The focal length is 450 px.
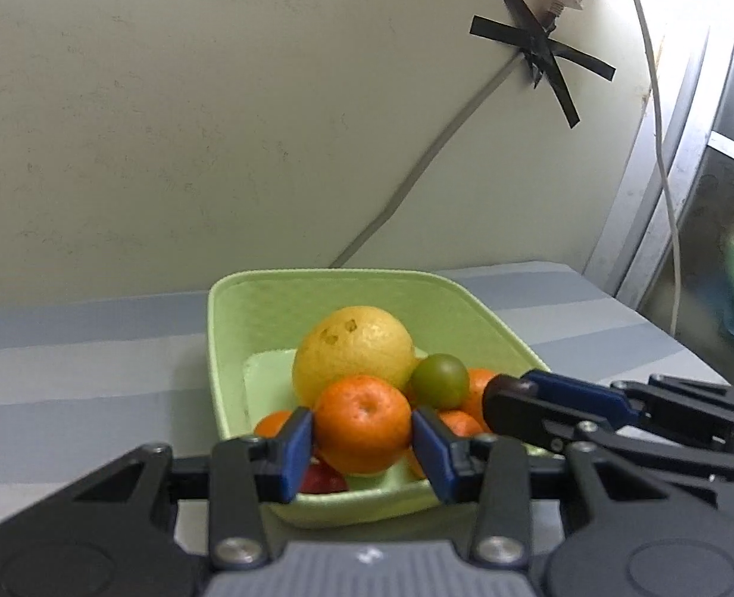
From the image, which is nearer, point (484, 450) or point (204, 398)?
point (484, 450)

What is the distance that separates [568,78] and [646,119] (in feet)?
0.615

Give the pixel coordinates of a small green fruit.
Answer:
(440, 381)

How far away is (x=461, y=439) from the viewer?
0.386 ft

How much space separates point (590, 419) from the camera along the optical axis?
0.479 ft

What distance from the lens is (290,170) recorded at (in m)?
0.340

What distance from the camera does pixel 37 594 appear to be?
36mm

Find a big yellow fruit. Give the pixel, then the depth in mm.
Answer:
(353,355), 206 mm

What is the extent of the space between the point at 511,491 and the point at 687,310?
2.089 feet

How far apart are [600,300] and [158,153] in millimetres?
483

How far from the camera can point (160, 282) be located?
334 millimetres

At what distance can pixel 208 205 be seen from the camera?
0.323 meters

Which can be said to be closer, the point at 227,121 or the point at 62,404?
the point at 62,404

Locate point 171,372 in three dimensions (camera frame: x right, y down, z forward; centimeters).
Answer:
(-12.1, 4.5, 25.3)

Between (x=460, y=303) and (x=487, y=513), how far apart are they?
23.8cm

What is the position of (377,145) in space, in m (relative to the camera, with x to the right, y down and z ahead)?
(0.009, -0.130, 0.362)

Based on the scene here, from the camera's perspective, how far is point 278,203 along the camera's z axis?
0.350 metres

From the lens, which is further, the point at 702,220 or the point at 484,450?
the point at 702,220

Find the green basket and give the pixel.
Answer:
(234, 346)

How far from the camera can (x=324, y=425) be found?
147 mm
